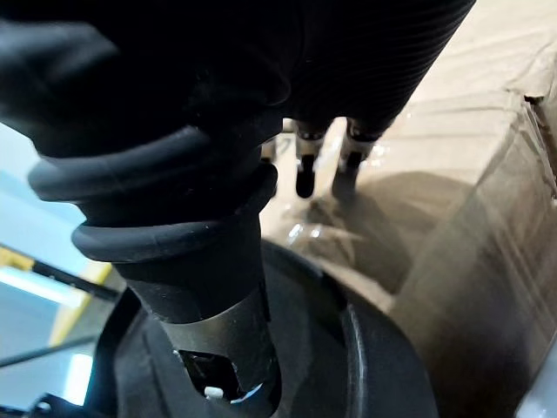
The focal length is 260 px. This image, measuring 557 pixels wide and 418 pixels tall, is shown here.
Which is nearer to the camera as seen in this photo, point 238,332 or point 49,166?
point 49,166

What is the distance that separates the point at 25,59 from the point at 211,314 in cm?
6.5

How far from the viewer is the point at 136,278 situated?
0.067 metres

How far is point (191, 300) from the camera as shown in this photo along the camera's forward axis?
70 mm

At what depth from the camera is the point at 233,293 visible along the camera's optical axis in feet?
0.243

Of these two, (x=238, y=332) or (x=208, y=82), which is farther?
(x=238, y=332)

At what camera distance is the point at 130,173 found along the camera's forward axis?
52mm

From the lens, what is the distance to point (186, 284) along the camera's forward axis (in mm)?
67

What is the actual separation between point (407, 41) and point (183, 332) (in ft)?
0.317

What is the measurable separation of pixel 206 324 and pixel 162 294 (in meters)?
0.015

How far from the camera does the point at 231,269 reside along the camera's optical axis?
0.232ft

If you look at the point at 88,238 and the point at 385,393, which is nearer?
the point at 88,238

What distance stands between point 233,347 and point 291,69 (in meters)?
0.080

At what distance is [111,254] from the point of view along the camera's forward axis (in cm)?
6.0

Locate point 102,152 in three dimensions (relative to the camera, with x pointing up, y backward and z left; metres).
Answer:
(0.014, -0.052, 0.034)

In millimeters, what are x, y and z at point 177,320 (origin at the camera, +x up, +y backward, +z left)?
(-28, -74, 27)

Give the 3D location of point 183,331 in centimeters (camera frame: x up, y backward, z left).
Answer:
(-3.2, -7.6, 2.6)

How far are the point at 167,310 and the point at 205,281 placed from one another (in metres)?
0.015

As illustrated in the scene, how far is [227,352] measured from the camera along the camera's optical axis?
0.262 ft

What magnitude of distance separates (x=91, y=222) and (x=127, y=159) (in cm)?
2.1

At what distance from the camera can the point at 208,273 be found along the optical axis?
6.7 cm
